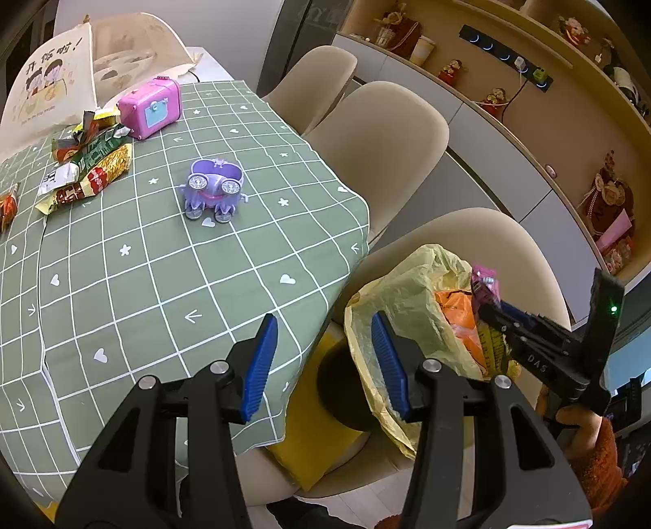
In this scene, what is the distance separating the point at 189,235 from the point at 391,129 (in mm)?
641

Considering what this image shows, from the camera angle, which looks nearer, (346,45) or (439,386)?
(439,386)

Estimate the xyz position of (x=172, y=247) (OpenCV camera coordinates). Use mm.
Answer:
(-153, -13, 220)

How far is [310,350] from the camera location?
22.9cm

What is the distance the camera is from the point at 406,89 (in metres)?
0.61

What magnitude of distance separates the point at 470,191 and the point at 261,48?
6.269ft

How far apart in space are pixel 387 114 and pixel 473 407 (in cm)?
76.9

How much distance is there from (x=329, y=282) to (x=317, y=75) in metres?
1.01

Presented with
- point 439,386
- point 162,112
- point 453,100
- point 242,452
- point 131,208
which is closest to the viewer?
point 439,386

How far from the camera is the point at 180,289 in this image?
201 mm

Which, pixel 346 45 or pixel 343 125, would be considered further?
pixel 346 45

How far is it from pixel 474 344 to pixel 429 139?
542mm

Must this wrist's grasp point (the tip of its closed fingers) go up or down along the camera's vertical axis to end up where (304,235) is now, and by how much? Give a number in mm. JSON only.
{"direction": "up", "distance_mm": 63}

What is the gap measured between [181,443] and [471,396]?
199 millimetres

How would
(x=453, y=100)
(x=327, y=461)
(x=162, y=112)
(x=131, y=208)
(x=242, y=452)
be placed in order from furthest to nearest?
(x=453, y=100)
(x=327, y=461)
(x=162, y=112)
(x=131, y=208)
(x=242, y=452)

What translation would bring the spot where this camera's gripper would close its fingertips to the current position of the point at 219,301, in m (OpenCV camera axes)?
(-0.094, 0.003, 0.080)

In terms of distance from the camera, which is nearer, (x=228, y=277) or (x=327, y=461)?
(x=228, y=277)

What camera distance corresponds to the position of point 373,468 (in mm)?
372

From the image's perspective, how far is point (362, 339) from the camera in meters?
0.27

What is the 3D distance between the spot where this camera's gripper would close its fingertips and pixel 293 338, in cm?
9.8

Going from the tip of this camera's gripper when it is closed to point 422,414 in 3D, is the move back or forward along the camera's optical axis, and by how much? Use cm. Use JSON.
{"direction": "back", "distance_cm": 6.8}

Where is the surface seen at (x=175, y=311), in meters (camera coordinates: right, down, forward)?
(-0.130, 0.046, 0.190)

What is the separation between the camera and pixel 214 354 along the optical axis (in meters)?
0.18

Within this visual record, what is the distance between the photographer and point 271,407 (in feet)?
0.62

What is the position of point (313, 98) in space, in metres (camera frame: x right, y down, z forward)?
(-0.040, -0.678, 0.897)

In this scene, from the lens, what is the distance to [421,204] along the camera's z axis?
92.8 centimetres

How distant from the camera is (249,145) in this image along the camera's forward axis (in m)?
0.35
